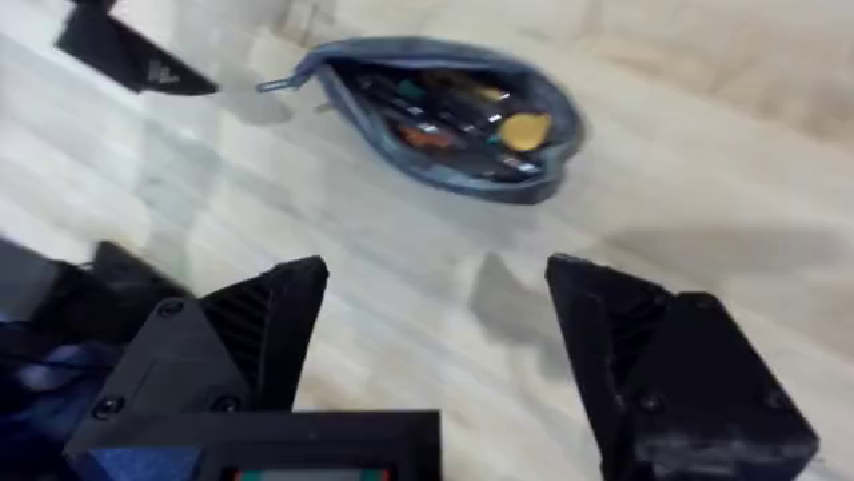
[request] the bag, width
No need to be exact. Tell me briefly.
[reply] About 4in, judging by the image.
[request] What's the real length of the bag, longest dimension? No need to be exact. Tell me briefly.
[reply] I'd put the bag at 9in.
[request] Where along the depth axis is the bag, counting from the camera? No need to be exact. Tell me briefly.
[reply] Its depth is about 14in.
